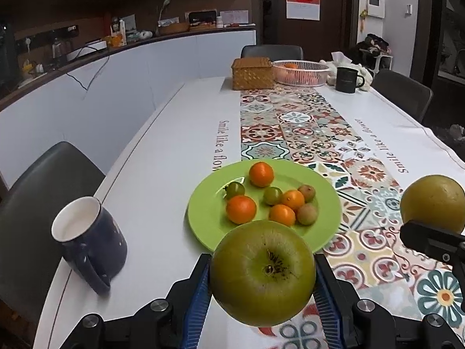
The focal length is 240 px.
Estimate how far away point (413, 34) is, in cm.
133.3
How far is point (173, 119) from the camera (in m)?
0.662
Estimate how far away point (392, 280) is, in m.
0.260
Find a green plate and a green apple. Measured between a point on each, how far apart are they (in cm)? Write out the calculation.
Green plate: at (207, 210), depth ≈ 34.3 cm
Green apple: at (264, 272), depth ≈ 9.8 cm
Difference in the image plane ≈ 7.9 cm
Depth difference = 34.3 − 9.8 = 24.5 cm
Total distance = √(difference in the image plane² + depth difference²) = √(7.9² + 24.5²) = 25.7 cm
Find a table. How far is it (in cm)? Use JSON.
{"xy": [170, 134], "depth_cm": 57.8}
